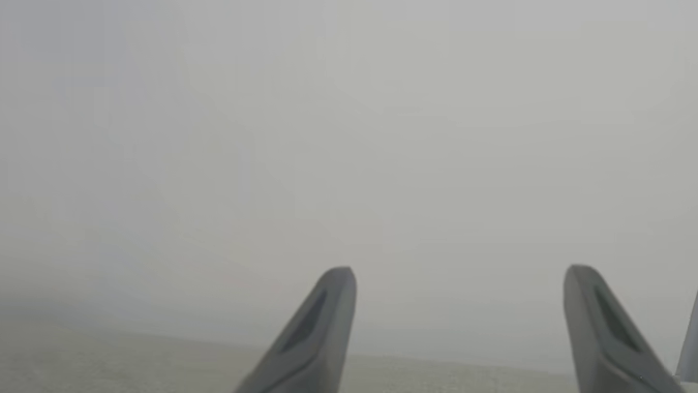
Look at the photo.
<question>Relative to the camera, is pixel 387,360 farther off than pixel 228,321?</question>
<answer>No</answer>
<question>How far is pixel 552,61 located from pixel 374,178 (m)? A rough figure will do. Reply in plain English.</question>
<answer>Estimated: 0.22 meters.</answer>
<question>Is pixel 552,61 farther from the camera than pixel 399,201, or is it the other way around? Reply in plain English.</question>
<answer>Pixel 399,201 is deeper.</answer>
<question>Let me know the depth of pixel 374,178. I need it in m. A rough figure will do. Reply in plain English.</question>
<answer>Its depth is about 0.56 meters.</answer>
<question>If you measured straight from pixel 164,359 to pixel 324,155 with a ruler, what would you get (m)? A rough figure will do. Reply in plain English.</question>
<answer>Estimated: 0.24 meters.</answer>
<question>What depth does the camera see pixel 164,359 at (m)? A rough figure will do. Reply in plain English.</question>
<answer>Its depth is about 0.47 meters.</answer>
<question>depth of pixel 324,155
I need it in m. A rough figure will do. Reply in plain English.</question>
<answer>Somewhere near 0.57 meters.</answer>
